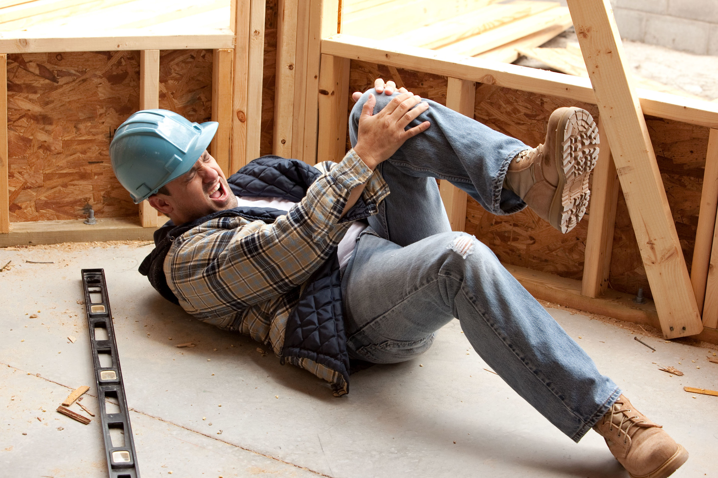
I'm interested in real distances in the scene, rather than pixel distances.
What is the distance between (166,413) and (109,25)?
224 centimetres

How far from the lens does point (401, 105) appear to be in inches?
92.0

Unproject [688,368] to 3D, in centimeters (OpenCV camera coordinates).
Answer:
(121, 47, 277)

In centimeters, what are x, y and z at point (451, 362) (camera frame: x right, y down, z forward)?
(33, 45, 272)

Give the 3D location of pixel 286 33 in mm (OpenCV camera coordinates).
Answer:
(-347, -978, 3594)

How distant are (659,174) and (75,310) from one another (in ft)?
7.48

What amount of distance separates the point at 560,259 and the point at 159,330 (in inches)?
67.9

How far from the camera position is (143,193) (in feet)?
8.18

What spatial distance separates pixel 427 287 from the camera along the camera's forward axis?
7.04ft

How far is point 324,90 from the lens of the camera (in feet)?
11.9

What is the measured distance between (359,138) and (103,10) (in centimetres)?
225

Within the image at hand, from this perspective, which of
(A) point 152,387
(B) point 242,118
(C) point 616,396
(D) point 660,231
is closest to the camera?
(C) point 616,396

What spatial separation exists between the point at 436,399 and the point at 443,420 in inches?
4.8

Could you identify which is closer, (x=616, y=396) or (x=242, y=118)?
(x=616, y=396)

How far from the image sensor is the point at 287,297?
98.0 inches

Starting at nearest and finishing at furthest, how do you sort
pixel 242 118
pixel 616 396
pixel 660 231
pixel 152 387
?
pixel 616 396 → pixel 152 387 → pixel 660 231 → pixel 242 118

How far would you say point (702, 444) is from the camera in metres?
2.28

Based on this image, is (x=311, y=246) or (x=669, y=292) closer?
(x=311, y=246)

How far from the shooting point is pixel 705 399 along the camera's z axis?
2.54 m

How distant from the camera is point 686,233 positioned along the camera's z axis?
118 inches

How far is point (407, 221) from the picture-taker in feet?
8.45

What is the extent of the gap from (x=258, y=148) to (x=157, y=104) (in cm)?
52

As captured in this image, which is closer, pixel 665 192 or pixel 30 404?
pixel 30 404
